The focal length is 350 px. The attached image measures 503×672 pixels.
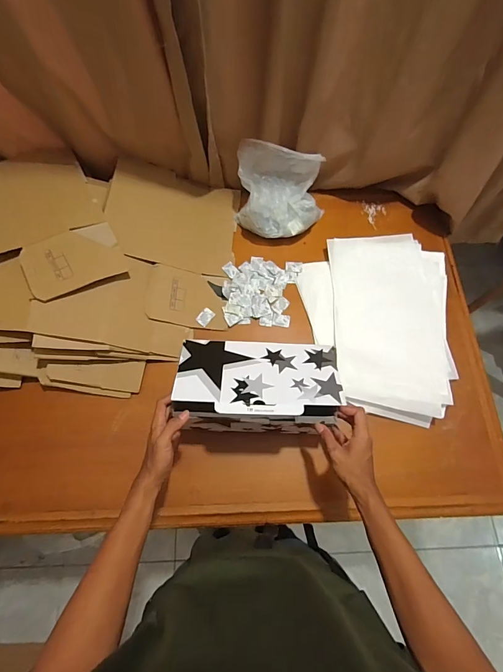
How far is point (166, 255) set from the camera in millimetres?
816

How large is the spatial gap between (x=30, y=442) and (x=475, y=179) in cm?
108.6

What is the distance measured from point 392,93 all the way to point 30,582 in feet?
6.227

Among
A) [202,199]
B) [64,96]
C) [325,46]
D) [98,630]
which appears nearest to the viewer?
[98,630]

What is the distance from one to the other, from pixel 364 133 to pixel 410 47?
199 mm

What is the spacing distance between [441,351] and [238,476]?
0.514 m

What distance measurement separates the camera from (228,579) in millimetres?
377

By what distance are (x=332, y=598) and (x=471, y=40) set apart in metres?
0.815

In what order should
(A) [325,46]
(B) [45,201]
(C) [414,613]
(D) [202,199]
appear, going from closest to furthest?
(C) [414,613] < (A) [325,46] < (B) [45,201] < (D) [202,199]

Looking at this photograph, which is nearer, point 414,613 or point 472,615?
point 414,613

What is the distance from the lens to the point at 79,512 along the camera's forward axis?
67.8 cm

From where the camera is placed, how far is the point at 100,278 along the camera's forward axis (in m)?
0.739

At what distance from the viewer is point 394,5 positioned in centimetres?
53.3

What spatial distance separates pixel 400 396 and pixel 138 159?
825mm

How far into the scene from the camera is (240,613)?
1.047 feet

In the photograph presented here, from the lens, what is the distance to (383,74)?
628mm

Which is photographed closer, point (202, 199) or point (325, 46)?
point (325, 46)

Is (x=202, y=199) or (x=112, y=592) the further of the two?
(x=202, y=199)

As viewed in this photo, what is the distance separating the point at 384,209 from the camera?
95.2cm

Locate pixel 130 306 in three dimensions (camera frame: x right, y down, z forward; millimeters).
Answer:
(-262, -64, 755)

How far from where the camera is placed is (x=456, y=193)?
2.595 feet

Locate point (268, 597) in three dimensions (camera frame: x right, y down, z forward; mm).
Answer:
(16, 249, 337)

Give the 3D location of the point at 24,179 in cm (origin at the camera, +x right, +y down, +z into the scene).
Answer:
(-53.2, -36.8, 81.5)
